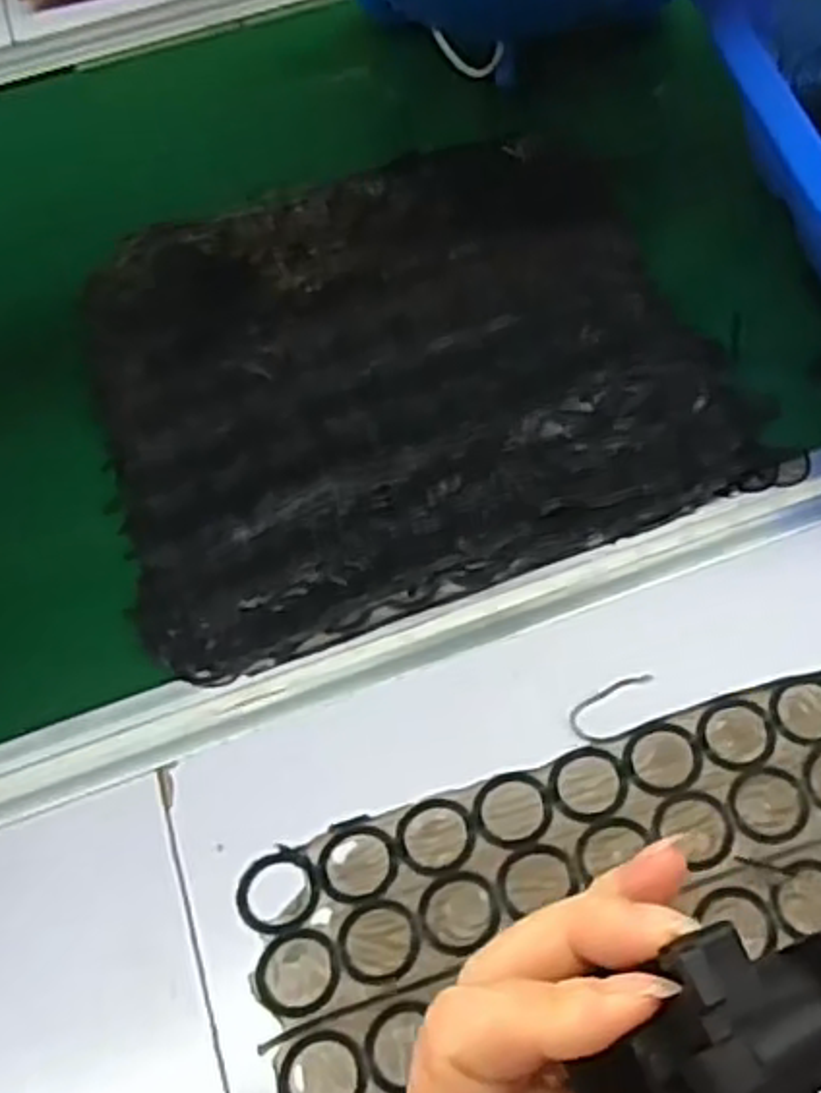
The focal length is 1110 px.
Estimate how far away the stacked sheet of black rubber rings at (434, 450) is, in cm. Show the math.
Edges: (133, 612), (744, 390)
True span ≈ 34.7 cm
Span in the image = √((744 − 133)² + (612 − 390)²) = 650 px
Depth = focal length × true span ÷ span in the image = 1110 × 34.7 ÷ 650 = 59.3 cm
